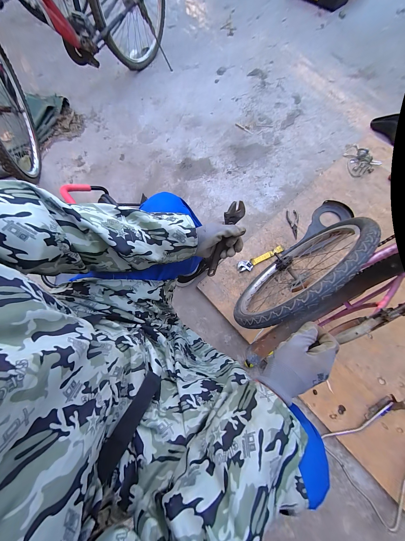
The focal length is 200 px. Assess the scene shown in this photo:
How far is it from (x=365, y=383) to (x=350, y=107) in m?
1.512

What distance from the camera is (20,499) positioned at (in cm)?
13.3

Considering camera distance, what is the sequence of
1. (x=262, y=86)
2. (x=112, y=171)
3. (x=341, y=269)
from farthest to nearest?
(x=262, y=86) > (x=112, y=171) > (x=341, y=269)

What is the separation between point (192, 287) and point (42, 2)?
1.385 metres

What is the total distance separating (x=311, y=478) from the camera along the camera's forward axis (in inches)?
11.31

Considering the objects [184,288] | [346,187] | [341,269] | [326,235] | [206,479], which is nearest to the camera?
[206,479]

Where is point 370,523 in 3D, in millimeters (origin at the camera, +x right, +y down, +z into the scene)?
(521, 784, 608)

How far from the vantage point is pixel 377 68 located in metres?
1.287

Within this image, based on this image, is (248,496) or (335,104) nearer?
(248,496)

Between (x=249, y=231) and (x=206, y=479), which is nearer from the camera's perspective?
(x=206, y=479)

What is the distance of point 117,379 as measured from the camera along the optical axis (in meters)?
0.314

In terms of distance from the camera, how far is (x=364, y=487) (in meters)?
0.641

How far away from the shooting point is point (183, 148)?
3.800ft

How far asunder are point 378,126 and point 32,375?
1.718m

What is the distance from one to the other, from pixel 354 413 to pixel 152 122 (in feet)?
5.685

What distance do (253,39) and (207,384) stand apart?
223.8cm

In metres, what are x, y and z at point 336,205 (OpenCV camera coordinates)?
(0.649, -0.316, 0.951)

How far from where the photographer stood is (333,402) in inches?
27.89

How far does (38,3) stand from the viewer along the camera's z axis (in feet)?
2.640

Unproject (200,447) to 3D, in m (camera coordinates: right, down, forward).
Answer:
(-0.003, 0.249, 0.277)

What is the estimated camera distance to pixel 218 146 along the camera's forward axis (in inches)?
45.10

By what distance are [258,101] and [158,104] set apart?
639 millimetres

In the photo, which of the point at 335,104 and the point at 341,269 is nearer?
the point at 341,269
